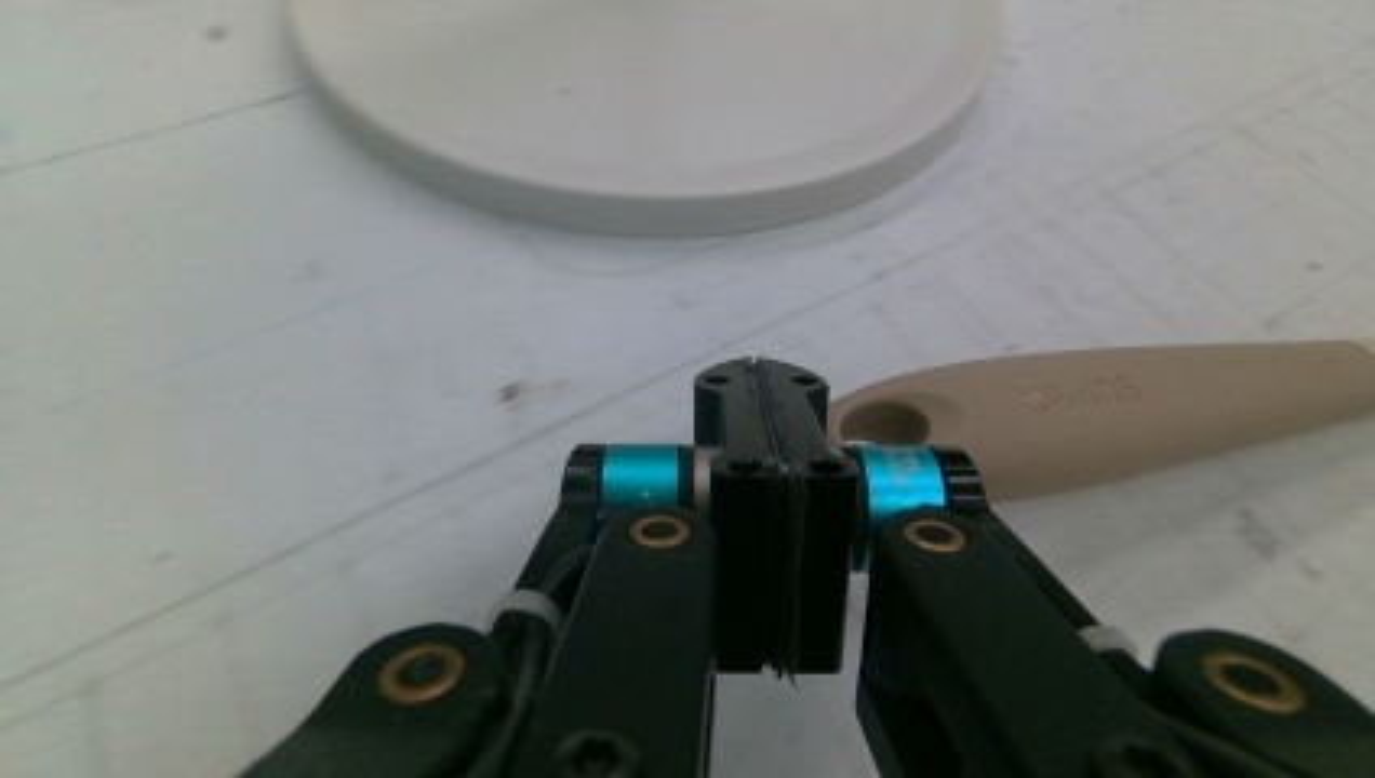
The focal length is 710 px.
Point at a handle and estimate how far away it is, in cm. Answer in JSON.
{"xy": [1071, 419], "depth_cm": 10.7}
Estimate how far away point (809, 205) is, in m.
0.170
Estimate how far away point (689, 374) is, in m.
0.147
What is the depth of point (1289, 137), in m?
0.202
